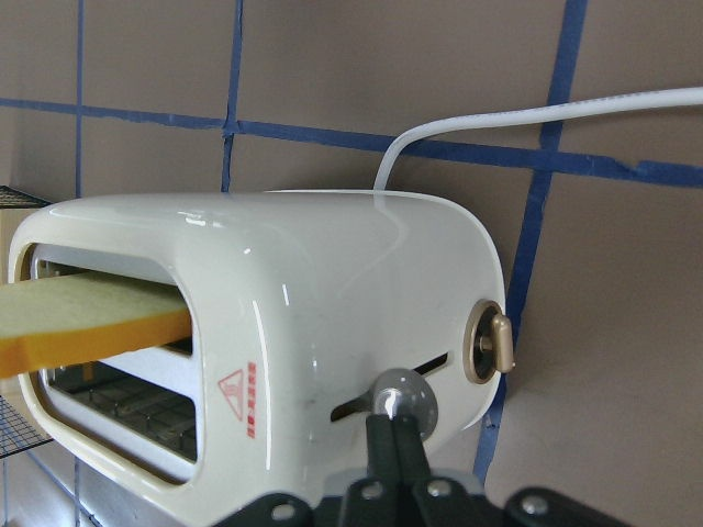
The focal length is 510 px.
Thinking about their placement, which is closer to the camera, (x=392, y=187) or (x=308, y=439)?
(x=308, y=439)

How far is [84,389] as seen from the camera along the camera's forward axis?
0.261m

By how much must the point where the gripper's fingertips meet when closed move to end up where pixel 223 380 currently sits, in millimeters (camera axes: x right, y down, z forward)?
(-55, -21, 6)

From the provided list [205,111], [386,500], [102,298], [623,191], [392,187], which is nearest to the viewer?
[386,500]

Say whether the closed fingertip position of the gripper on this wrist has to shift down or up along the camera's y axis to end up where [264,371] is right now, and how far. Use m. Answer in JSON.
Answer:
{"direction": "up", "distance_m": 0.026}

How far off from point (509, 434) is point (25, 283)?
0.841 ft

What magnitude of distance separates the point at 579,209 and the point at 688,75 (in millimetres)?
71

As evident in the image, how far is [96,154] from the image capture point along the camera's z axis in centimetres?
51.8

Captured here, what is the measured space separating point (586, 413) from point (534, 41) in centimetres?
18.7

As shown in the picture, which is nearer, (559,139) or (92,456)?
(92,456)

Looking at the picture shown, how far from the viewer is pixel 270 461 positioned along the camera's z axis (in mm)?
157

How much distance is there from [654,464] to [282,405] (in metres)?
0.190

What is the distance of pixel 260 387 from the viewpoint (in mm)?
154

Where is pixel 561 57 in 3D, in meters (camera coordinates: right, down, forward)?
(0.098, -0.098, 0.244)

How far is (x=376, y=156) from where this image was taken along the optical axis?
0.313 metres

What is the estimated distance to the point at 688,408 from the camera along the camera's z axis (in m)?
0.227

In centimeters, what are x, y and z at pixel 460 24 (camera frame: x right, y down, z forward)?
(5.5, -12.7, 27.3)

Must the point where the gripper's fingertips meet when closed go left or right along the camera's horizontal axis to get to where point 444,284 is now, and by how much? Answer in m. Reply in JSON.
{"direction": "right", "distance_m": 0.025}

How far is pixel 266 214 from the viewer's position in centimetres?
17.7

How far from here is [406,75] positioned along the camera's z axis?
0.968ft

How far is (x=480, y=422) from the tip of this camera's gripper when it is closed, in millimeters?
145

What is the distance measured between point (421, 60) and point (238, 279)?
0.191 metres

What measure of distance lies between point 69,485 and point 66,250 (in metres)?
0.553

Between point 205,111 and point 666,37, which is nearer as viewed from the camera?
point 666,37

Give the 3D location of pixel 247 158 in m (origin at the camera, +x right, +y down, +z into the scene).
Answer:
(-0.083, -0.076, 0.383)

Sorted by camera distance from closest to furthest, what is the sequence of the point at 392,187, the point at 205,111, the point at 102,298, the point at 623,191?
the point at 102,298, the point at 623,191, the point at 392,187, the point at 205,111

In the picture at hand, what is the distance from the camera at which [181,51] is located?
1.371ft
